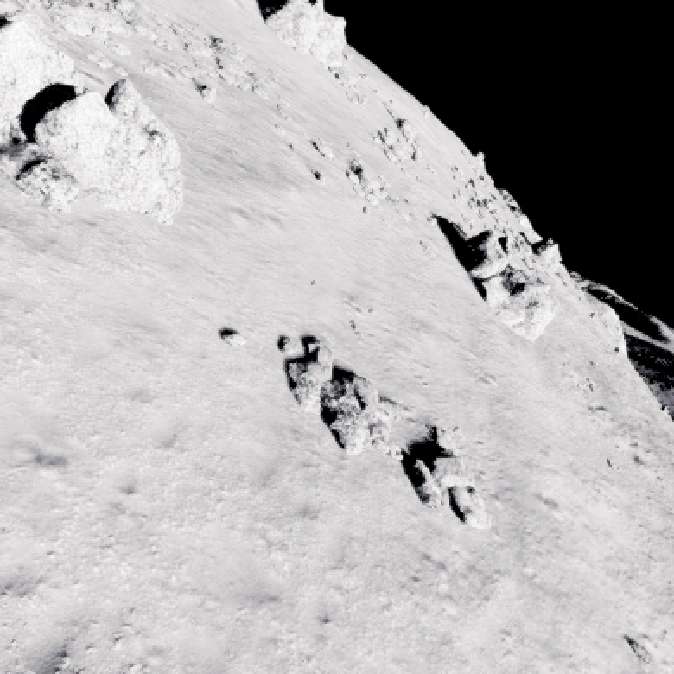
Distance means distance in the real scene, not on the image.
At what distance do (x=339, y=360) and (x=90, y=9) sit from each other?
53.4 ft

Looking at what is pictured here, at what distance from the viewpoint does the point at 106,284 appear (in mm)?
11875

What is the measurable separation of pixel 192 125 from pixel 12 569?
17.4 meters

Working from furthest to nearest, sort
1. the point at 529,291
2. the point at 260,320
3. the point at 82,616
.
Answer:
1. the point at 529,291
2. the point at 260,320
3. the point at 82,616

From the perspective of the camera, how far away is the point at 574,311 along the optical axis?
52.8 metres

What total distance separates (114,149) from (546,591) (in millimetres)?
16234

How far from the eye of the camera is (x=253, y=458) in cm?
1143

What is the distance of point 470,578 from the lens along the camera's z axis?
45.0 ft

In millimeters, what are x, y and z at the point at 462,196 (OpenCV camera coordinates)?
(9388, -10810, 43697)

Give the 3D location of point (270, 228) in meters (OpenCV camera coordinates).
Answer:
(-2.39, -3.77, 19.15)

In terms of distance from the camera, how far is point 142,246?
13676 mm

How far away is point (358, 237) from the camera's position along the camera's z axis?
24.2m

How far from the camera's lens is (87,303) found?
36.5 ft

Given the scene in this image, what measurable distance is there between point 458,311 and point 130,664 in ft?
71.9

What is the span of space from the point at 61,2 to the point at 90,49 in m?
2.20

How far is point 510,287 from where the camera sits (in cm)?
3189

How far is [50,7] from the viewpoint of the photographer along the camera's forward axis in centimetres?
1859

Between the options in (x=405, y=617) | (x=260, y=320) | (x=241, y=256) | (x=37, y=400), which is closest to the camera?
(x=37, y=400)

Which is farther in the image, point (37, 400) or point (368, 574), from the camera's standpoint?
point (368, 574)

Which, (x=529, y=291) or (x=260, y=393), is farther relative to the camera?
(x=529, y=291)

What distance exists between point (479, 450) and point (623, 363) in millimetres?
38066

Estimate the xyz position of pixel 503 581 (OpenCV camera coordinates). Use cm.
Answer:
(416, 622, 1463)

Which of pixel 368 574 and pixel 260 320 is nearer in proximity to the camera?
pixel 368 574
